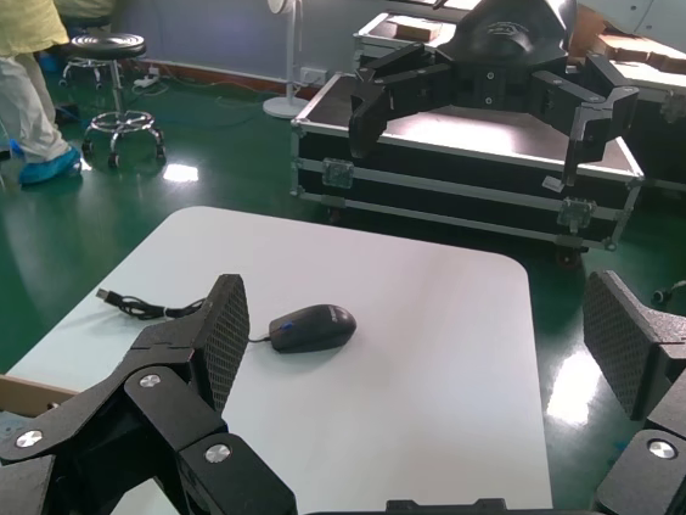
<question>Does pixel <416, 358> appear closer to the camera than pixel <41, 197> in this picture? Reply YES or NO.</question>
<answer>YES</answer>
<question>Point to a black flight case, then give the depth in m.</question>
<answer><436, 184>, 2.0 m</answer>
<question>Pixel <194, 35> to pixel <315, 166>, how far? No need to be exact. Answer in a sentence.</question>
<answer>The Euclidean distance from pixel <194, 35> to pixel <315, 166> measures 2.2 m.</answer>
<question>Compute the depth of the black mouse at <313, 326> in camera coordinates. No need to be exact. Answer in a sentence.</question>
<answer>From the viewpoint of this photo, the black mouse at <313, 326> is 0.7 m away.</answer>
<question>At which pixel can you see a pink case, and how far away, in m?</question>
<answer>I can't spot any pink case.</answer>
